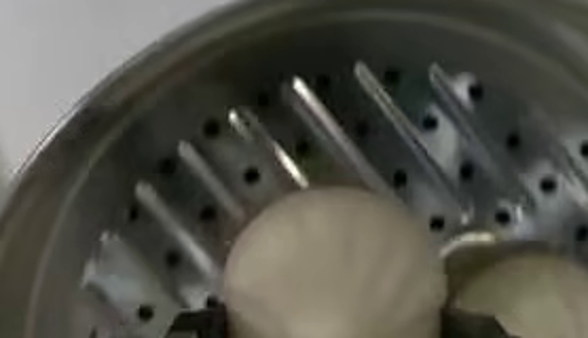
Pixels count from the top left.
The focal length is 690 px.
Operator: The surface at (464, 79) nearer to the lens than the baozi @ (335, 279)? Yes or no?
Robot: no
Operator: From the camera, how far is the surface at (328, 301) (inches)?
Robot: 8.7 in
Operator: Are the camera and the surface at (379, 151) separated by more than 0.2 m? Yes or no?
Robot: yes
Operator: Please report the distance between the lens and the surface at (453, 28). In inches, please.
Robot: 10.9 in
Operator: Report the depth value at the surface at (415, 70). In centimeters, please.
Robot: 27.9 cm
